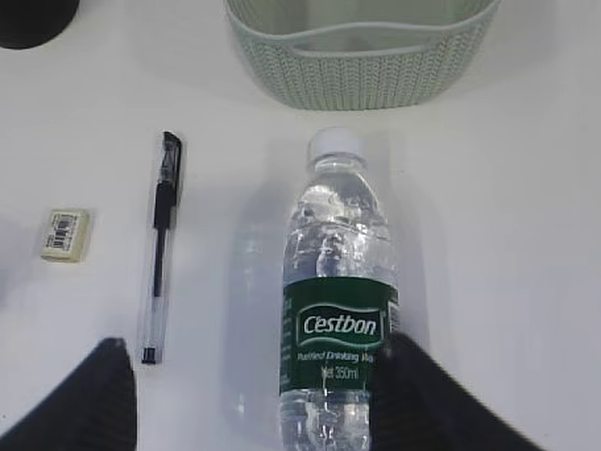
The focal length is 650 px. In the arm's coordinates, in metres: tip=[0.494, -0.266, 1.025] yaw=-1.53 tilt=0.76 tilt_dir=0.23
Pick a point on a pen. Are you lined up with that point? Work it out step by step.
Pen: pixel (170, 158)
Spot straight below the gripper: (311, 399)
Offset right in the picture ≈ -0.089 m
Offset up in the picture ≈ 0.154 m
Picture right, in the arm's axes = (cos(yaw), sin(yaw)) = (cos(-1.53), sin(-1.53)) = (0.041, -0.999)
Picture up, in the arm's axes = (-sin(yaw), cos(yaw)) = (0.999, 0.041)
Move = offset right · picture right + offset up · picture up = -0.089 · (0.041, -0.999) + 0.154 · (0.999, 0.041) = (0.150, 0.095) m
New position = tip + move = (0.494, -0.266) + (0.150, 0.095) = (0.644, -0.171) m
Length of the move = √(0.150² + 0.095²) = 0.178 m
Lined up (within 0.02 m)? 0.178 ≥ 0.02, so no
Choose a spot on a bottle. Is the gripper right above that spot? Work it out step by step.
Bottle: pixel (340, 273)
Spot straight below the gripper: (311, 399)
Offset right in the picture ≈ 0.016 m
Offset up in the picture ≈ 0.059 m
Picture right, in the arm's axes = (cos(yaw), sin(yaw)) = (cos(-1.53), sin(-1.53)) = (0.041, -0.999)
Picture up, in the arm's axes = (-sin(yaw), cos(yaw)) = (0.999, 0.041)
Move = offset right · picture right + offset up · picture up = 0.016 · (0.041, -0.999) + 0.059 · (0.999, 0.041) = (0.060, -0.014) m
New position = tip + move = (0.494, -0.266) + (0.060, -0.014) = (0.554, -0.280) m
Length of the move = √(0.060² + (-0.014)²) = 0.062 m
Lined up (within 0.02 m)? 0.062 ≥ 0.02, so no
